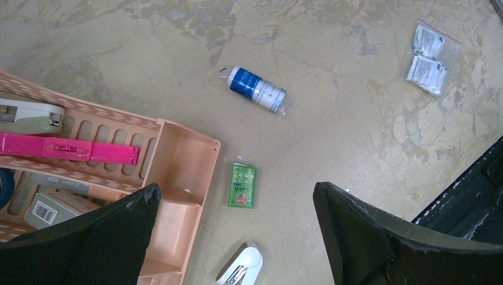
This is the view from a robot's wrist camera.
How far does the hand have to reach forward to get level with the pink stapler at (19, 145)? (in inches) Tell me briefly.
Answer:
Approx. 4.7 in.
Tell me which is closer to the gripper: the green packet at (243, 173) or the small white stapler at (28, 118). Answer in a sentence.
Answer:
Closer one's the green packet.
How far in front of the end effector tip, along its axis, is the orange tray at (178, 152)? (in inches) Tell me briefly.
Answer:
Around 5.8 in forward.
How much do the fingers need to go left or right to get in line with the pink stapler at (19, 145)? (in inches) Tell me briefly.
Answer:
10.7 in to the left, more or less.
